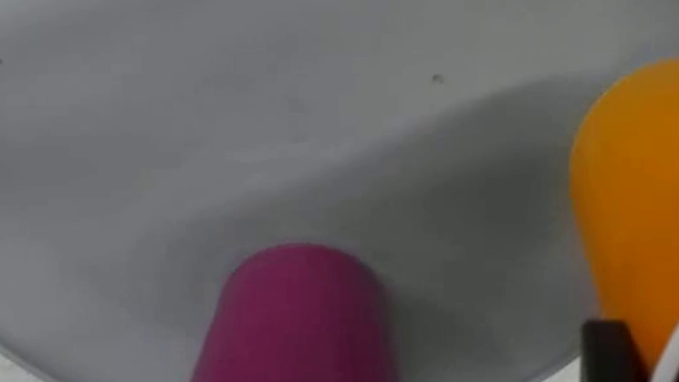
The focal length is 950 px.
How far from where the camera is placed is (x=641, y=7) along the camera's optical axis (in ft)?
0.924

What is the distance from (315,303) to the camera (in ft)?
0.966

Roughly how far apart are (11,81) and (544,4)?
160 mm

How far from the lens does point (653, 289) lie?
14.8 cm

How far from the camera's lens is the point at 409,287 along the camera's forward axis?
1.104 feet

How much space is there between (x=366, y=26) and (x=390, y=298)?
3.98 inches

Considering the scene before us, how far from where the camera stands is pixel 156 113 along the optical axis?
0.303 meters

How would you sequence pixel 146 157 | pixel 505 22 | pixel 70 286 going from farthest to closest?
1. pixel 70 286
2. pixel 146 157
3. pixel 505 22

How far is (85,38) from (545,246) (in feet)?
0.528

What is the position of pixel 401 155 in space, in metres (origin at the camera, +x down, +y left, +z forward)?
(-0.011, -0.020, 0.309)

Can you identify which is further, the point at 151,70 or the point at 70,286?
the point at 70,286

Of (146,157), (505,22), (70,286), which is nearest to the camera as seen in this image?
(505,22)

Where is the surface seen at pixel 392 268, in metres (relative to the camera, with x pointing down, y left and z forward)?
(0.027, -0.019, 0.332)

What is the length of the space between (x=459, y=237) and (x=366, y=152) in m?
0.046

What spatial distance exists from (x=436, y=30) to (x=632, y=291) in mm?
148

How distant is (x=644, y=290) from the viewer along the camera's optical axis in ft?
0.499

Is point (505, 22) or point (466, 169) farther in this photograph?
point (466, 169)

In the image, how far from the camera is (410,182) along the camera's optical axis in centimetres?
31.4

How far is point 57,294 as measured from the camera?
13.21 inches

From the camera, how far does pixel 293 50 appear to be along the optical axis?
29.3 centimetres

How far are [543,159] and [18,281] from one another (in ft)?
0.588

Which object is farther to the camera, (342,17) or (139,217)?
(139,217)

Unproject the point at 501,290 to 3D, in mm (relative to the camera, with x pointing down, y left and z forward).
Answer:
(36, -58, 335)
